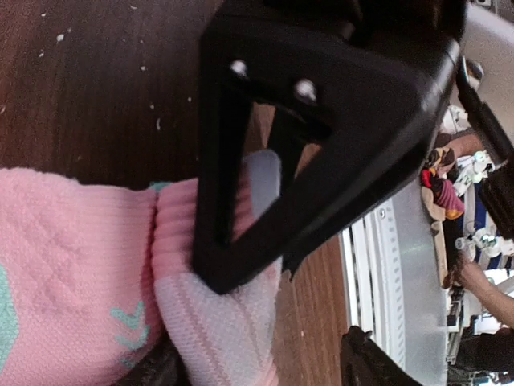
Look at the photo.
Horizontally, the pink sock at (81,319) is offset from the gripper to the left.
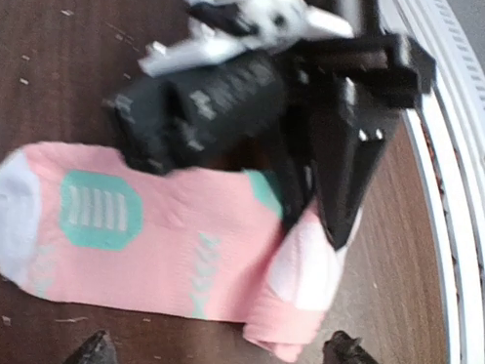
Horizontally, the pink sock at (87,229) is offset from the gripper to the left.
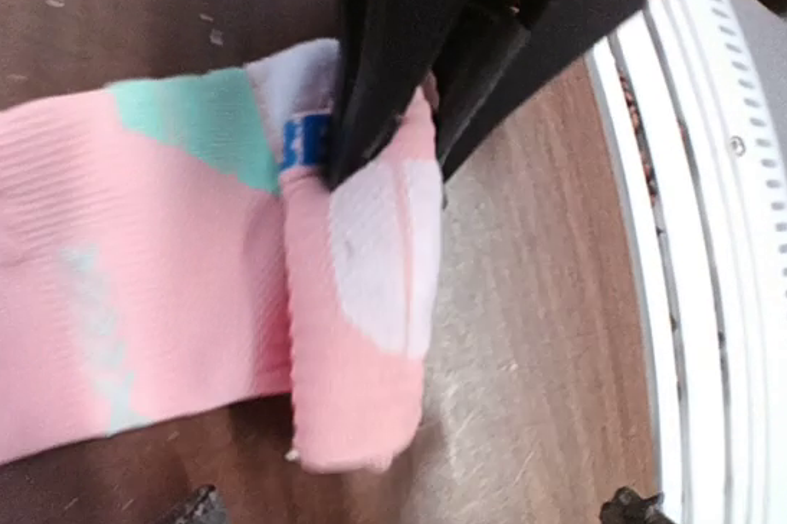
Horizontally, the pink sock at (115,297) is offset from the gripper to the left.
